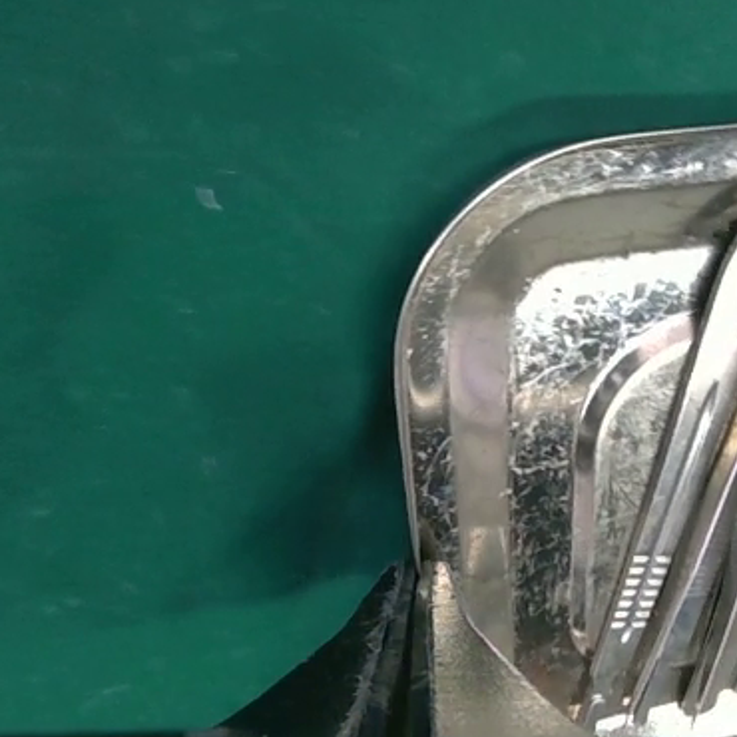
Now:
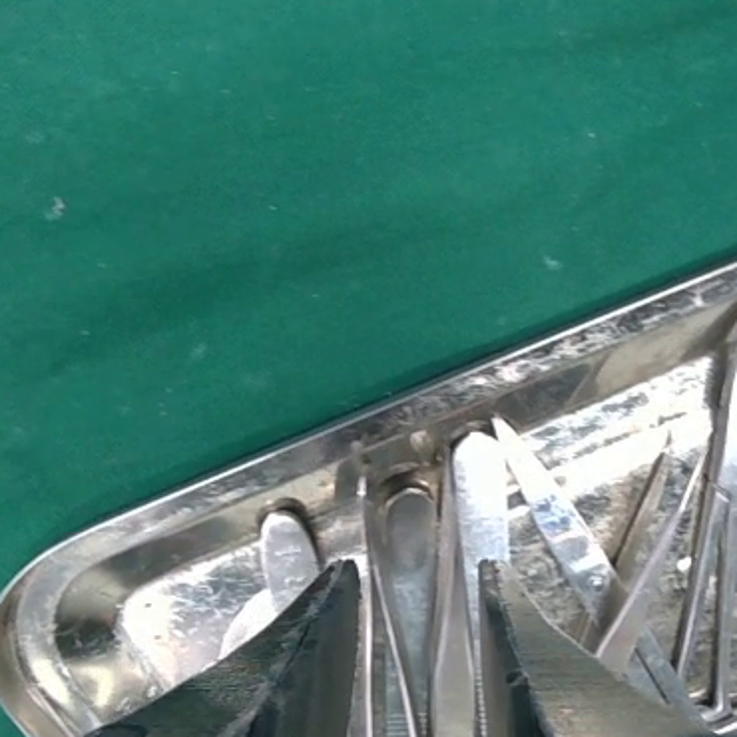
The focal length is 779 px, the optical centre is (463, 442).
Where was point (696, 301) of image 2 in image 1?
out of view
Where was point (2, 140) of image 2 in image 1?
out of view
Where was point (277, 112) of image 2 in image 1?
out of view
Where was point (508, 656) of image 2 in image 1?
on the gripper
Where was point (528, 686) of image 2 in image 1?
on the gripper
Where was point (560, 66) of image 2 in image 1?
out of view
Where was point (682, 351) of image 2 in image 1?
out of view
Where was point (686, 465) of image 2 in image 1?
out of view
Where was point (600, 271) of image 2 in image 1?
out of view
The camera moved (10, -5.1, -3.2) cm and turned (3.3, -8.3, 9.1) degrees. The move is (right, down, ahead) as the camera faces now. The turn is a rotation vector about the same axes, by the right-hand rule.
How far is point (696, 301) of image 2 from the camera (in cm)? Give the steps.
Match in image 1: out of view, so can't triangulate
Estimated depth ≈ 15.8 cm
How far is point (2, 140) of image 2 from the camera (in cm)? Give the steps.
Match in image 1: out of view, so can't triangulate
Estimated depth ≈ 12.8 cm
